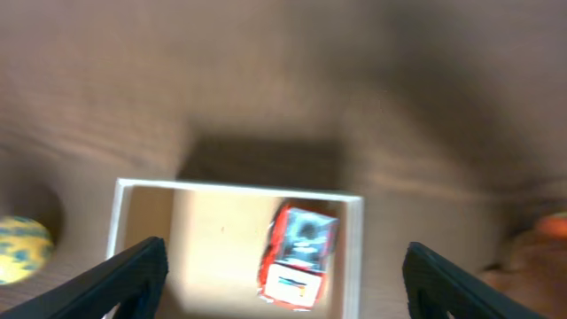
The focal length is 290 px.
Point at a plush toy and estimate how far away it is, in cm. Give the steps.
Position in the image: (27, 244)
Opposite edges: (26, 218), (26, 277)
Apparent size = 277 - 218 = 59 px
Physical size ≈ 5.9 cm
Distance from the camera = focal length × physical size / apparent size = 290 × 5.9 / 59 = 29.0 cm
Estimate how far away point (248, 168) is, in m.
0.324
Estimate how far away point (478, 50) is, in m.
0.324
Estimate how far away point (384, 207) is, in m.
0.313
